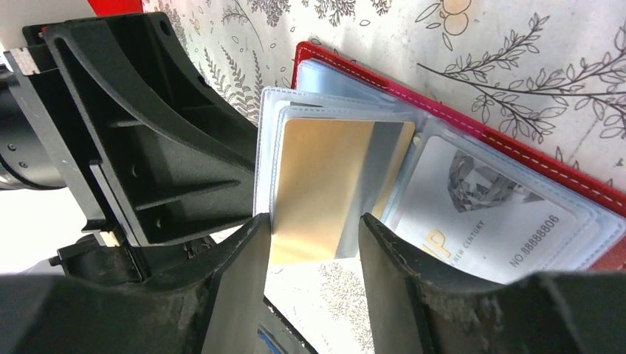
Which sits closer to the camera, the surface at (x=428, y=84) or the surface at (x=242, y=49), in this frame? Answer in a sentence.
I'd say the surface at (x=428, y=84).

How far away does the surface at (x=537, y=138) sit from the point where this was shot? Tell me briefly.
4 inches.

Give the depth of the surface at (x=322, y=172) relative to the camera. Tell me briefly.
Maybe 5 inches.

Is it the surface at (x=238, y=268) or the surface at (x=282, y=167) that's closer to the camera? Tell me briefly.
Going with the surface at (x=238, y=268).

